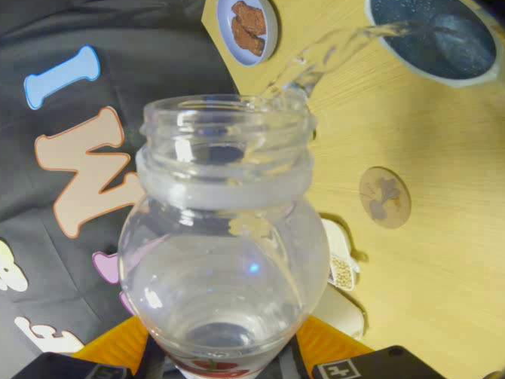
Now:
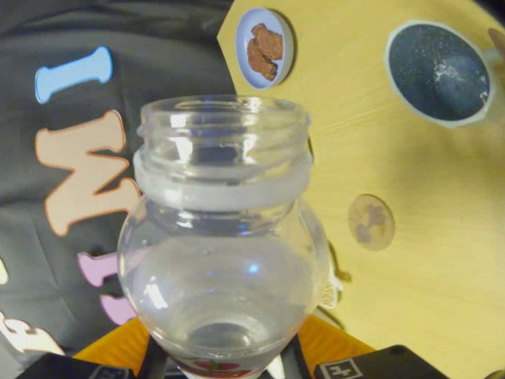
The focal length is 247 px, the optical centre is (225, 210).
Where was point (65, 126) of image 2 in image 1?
[63, 130]
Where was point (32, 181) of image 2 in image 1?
[37, 188]
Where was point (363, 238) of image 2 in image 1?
[378, 215]
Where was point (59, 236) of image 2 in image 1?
[71, 239]
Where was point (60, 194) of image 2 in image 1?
[67, 197]
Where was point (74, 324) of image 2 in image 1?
[97, 323]
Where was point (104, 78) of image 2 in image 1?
[93, 76]
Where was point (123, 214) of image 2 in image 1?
[128, 210]
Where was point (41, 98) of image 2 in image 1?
[33, 105]
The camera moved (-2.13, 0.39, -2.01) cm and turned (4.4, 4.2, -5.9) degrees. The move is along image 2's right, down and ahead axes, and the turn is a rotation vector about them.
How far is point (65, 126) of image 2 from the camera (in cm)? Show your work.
In image 1: (63, 130)
Lens distortion: too large to triangulate
Depth ≈ 59.2 cm
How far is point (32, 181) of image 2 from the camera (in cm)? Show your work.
In image 1: (37, 188)
Lens distortion: too large to triangulate
Depth ≈ 58.4 cm
